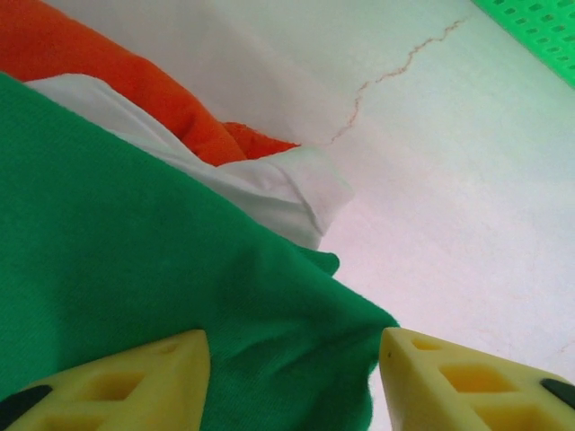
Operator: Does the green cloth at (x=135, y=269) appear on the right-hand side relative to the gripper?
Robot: Nope
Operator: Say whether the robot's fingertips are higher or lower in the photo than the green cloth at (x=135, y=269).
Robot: Lower
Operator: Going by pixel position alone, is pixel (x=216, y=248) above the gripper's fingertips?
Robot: Yep
